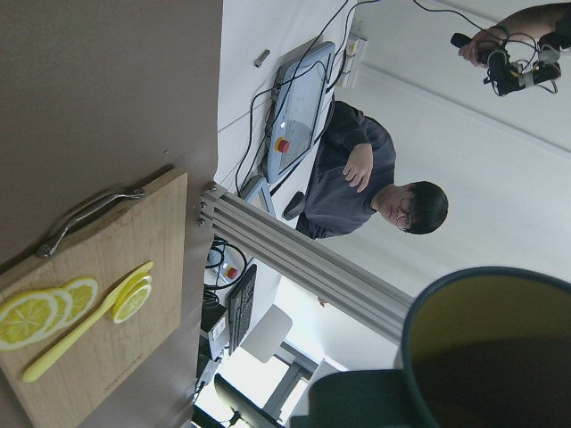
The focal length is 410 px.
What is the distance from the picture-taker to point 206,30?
1.351 feet

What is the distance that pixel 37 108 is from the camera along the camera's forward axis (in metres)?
0.293

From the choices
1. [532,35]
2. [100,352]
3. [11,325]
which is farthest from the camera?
[532,35]

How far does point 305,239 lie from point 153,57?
0.892 feet

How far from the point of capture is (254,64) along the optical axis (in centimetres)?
73.0

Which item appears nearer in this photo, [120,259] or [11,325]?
[11,325]

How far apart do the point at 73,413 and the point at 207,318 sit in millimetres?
538

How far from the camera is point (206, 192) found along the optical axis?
55.6 cm

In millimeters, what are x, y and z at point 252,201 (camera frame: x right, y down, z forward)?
(-78, -36, 958)

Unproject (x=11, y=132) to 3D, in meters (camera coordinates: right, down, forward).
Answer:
(-0.189, -0.058, 0.285)

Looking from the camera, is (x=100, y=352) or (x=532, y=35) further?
(x=532, y=35)

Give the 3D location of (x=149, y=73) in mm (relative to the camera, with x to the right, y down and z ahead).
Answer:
(-123, -128, 372)

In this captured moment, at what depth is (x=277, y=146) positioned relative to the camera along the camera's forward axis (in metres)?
0.919

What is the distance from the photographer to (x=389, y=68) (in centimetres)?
235.0

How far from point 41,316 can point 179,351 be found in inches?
18.84

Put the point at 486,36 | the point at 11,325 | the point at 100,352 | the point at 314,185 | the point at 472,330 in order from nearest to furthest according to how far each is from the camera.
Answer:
the point at 472,330, the point at 11,325, the point at 100,352, the point at 486,36, the point at 314,185

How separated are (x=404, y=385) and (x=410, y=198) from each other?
4.852ft

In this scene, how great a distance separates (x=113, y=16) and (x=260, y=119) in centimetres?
55.1

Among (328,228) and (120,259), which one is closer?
(120,259)

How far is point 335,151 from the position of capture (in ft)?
5.122

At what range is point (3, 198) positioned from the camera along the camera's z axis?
0.999ft

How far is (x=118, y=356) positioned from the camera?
0.553 metres

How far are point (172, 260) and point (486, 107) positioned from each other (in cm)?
213.9
